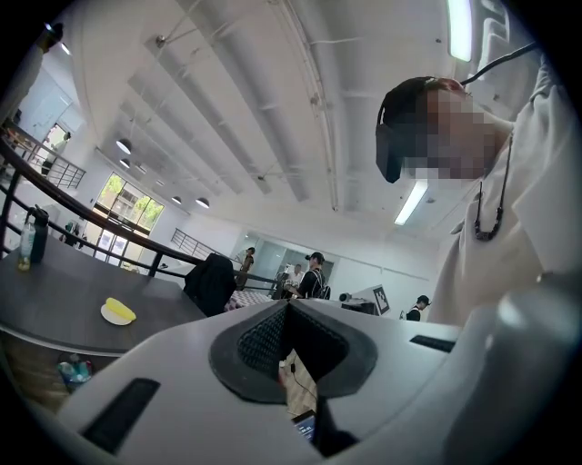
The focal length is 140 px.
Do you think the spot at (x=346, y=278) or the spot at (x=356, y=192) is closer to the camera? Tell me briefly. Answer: Pretty sure it's the spot at (x=356, y=192).
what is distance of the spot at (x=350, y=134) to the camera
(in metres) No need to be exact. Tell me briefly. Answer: Around 1.7 metres.
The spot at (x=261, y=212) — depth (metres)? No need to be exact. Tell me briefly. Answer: Close to 4.0 metres.
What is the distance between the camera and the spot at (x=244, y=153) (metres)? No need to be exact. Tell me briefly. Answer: Looks like 2.7 metres.
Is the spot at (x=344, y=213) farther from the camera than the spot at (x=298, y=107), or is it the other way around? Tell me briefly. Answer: The spot at (x=344, y=213) is further away.
